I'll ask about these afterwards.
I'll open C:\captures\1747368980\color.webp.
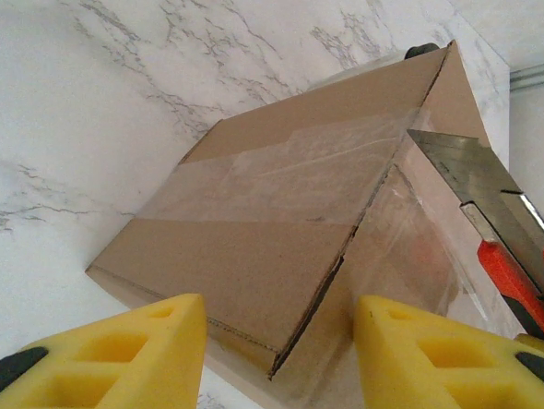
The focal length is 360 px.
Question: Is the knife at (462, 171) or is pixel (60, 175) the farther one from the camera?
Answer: Pixel (60, 175).

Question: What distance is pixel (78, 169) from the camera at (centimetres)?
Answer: 19.9 centimetres.

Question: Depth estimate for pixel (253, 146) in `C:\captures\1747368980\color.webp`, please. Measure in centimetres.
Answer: 17.4 centimetres.

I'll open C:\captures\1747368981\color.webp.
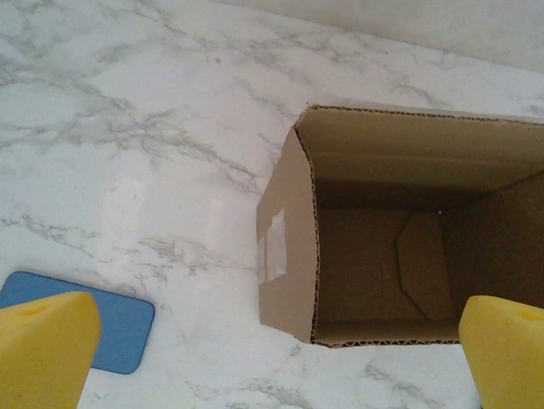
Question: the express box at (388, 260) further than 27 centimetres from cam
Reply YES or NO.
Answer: YES.

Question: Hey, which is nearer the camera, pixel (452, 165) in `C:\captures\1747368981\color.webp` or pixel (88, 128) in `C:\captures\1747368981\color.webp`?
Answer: Pixel (452, 165) in `C:\captures\1747368981\color.webp`.

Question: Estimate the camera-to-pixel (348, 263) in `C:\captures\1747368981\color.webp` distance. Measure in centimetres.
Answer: 41.7 centimetres.

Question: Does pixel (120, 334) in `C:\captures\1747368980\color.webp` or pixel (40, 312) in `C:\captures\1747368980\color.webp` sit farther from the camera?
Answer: Pixel (40, 312) in `C:\captures\1747368980\color.webp`.

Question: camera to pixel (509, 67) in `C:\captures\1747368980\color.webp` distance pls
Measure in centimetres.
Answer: 69.5 centimetres.

